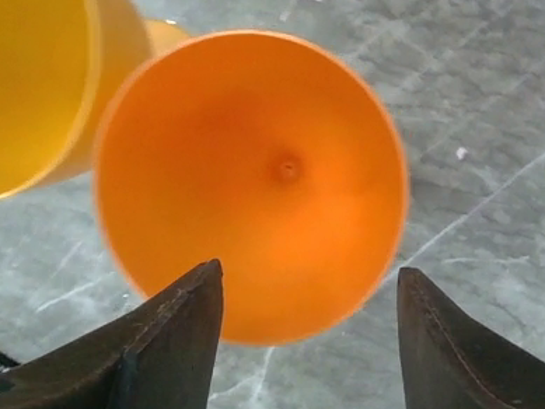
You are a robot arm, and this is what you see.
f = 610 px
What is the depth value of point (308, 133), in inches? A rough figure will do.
About 9 inches.

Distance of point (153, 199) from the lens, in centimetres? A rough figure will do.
About 19 centimetres.

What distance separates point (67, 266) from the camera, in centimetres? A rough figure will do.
About 35 centimetres.

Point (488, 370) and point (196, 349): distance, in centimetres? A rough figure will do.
About 6 centimetres.

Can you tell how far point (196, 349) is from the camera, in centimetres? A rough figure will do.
About 12 centimetres.

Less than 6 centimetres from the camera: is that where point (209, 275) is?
No.

